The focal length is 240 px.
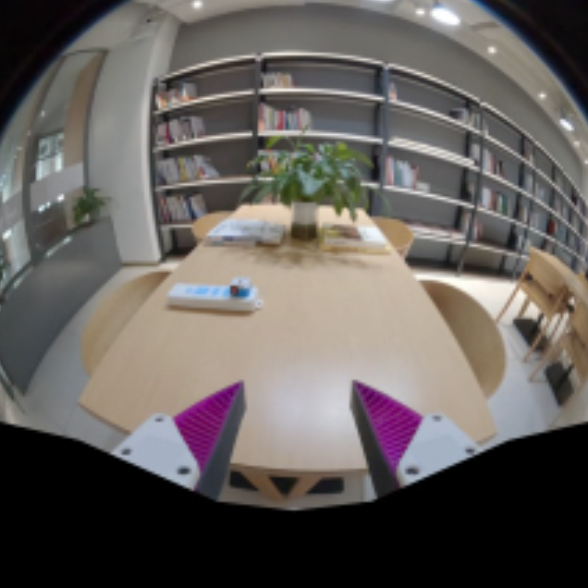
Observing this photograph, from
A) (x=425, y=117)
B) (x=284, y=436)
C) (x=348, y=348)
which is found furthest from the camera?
(x=425, y=117)

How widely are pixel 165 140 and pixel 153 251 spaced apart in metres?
1.172

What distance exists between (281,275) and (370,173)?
1934mm

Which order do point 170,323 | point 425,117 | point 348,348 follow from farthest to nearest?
point 425,117 → point 170,323 → point 348,348

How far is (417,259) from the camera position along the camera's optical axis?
8.027 ft

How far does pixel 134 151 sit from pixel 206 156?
0.781 m

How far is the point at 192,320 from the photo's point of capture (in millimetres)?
452

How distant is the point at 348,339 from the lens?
1.374 feet

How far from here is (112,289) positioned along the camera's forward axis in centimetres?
193.6

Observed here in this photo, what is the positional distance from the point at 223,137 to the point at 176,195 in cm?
82.6

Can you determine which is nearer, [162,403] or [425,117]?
[162,403]

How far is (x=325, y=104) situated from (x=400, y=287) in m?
2.037

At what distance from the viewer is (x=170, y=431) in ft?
0.283

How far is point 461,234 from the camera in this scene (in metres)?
2.069

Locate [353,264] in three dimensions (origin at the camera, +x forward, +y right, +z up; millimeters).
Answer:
(671, 169, 82)

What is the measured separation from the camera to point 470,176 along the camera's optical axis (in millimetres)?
1810

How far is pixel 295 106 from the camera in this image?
1.715 metres

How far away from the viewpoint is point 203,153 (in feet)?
6.602

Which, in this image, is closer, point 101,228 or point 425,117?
point 425,117

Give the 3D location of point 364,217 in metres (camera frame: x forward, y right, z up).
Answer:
(1.142, 0.355, 0.382)

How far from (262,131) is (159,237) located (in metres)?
1.497

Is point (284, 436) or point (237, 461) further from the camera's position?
point (284, 436)

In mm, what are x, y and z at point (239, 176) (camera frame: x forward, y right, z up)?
(2088, -518, 1124)
